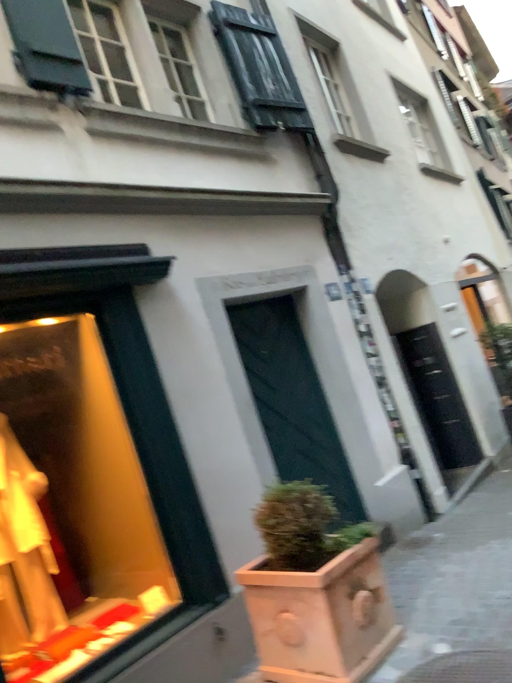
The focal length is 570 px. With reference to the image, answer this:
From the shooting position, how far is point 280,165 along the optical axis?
5.00 metres

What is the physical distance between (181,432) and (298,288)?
1.87 m

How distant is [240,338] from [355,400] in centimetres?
115

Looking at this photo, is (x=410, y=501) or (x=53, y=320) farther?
(x=410, y=501)

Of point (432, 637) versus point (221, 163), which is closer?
point (432, 637)

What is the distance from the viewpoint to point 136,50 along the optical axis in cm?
426

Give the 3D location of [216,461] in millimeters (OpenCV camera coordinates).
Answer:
(-240, 792, 3559)

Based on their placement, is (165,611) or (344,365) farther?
(344,365)

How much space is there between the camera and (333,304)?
4969 millimetres

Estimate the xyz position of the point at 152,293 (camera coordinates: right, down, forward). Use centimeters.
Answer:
(-63, -25, 350)

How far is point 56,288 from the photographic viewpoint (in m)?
2.99

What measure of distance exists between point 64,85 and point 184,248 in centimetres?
120

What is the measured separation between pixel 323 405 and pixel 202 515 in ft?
5.72

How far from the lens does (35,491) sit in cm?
336

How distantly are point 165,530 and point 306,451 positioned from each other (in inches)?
66.2

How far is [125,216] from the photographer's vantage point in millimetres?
3533

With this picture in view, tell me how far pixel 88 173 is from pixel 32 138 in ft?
1.16

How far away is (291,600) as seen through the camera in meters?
2.77

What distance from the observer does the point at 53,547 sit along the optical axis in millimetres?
3389

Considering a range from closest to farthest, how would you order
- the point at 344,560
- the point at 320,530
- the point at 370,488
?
the point at 344,560 < the point at 320,530 < the point at 370,488

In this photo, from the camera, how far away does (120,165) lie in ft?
11.9

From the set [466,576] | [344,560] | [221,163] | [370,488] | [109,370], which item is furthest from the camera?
[370,488]

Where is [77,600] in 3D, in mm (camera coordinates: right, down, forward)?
(-1082, 1624, 3494)
